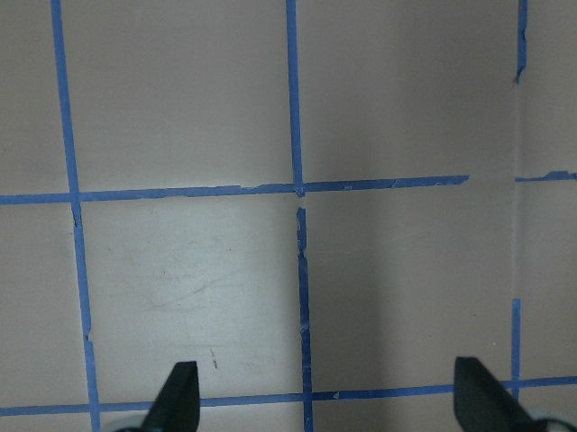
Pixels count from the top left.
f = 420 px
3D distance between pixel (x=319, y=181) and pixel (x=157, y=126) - 18cm
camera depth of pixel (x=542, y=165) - 46cm
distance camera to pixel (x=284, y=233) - 46cm
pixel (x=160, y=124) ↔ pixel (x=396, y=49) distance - 26cm
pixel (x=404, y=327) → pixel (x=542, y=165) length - 24cm
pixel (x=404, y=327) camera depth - 48cm
